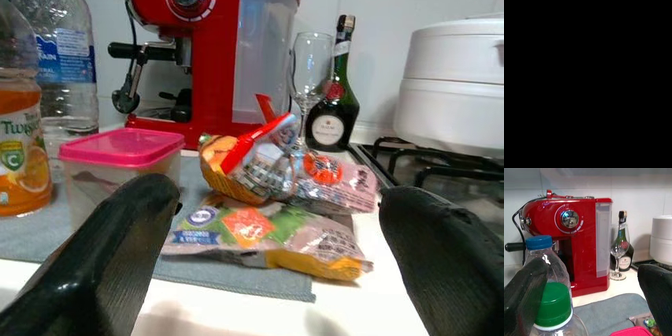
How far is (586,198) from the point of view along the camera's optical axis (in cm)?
39.0

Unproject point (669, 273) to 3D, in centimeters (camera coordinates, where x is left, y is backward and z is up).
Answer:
(-4.1, -7.4, -1.1)

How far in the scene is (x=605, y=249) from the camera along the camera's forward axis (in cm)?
43.0

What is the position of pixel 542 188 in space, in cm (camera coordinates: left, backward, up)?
(17.2, -53.1, 23.9)

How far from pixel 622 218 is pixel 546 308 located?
0.523m

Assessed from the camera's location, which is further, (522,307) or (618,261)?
(618,261)

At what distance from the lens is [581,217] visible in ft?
1.224

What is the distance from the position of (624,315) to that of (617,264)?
0.800 feet

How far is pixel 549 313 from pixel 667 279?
71 mm

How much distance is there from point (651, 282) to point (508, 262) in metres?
0.588

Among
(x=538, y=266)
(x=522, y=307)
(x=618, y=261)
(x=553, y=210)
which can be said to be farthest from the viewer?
(x=618, y=261)

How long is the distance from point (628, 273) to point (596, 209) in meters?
0.314

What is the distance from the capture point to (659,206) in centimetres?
71.5

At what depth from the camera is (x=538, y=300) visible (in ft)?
0.260

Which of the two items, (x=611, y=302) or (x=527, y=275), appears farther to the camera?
(x=611, y=302)

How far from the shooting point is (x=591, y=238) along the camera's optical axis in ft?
1.313

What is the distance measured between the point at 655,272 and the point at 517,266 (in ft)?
1.939

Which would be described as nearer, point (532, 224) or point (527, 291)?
point (527, 291)

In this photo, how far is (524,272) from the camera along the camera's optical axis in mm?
71

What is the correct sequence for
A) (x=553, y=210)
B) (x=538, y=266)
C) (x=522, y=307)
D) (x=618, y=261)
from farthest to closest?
1. (x=618, y=261)
2. (x=553, y=210)
3. (x=538, y=266)
4. (x=522, y=307)

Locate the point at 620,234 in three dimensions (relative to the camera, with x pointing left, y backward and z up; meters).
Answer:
(-0.126, -0.568, 0.069)

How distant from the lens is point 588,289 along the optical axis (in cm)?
44.5

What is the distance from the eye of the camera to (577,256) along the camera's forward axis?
407 mm
